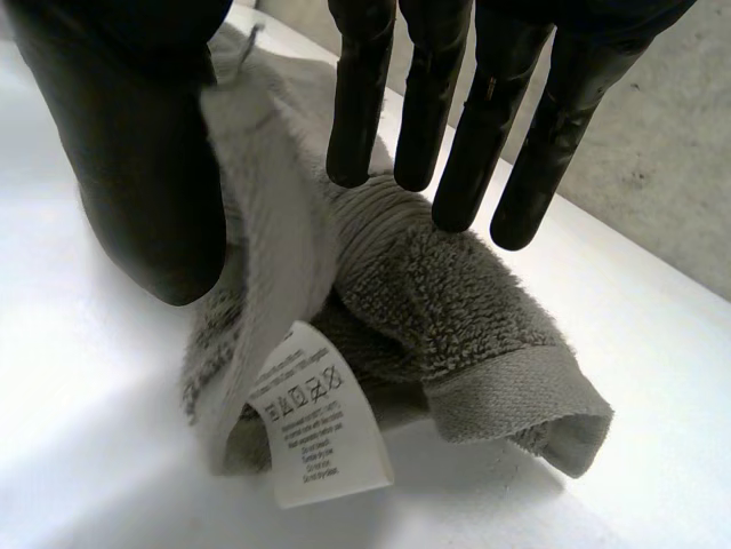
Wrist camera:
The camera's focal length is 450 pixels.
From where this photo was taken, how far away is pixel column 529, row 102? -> approx. 66.4 centimeters
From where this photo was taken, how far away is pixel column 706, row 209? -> approx. 58.0 centimeters
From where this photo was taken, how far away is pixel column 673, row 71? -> approx. 56.6 centimeters
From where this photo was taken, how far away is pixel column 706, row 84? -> approx. 55.1 centimeters
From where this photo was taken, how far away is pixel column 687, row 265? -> approx. 60.8 centimeters
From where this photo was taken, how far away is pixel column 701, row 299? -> approx. 54.8 centimeters
